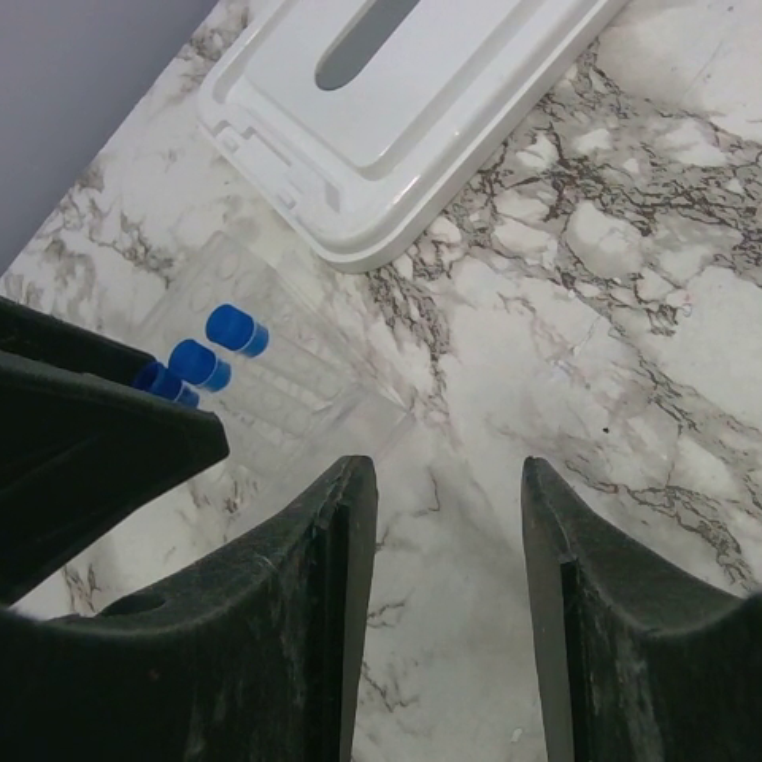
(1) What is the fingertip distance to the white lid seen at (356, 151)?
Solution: 0.221 metres
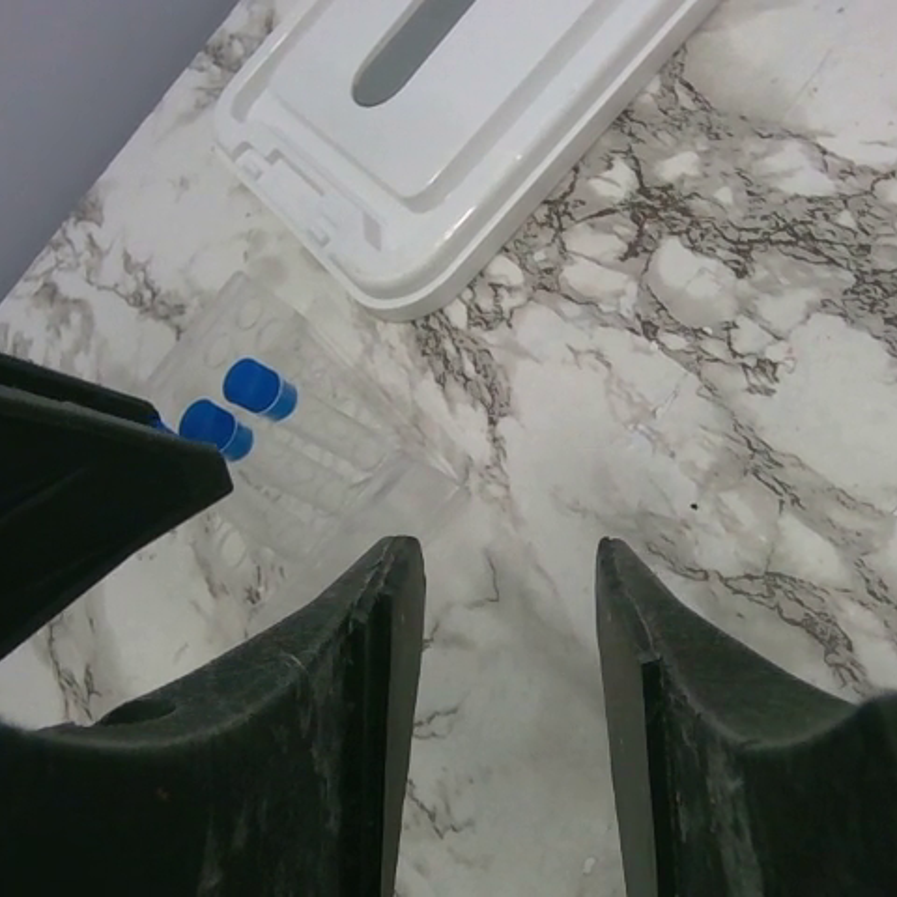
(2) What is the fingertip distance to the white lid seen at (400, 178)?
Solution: 0.219 metres
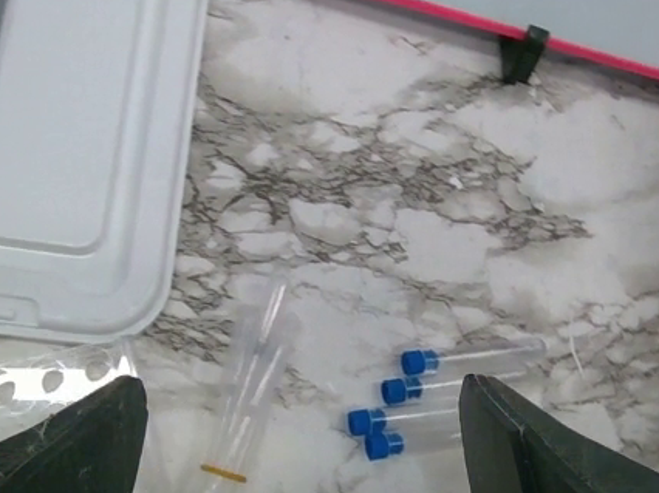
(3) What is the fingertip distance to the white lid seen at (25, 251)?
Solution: 0.205 metres
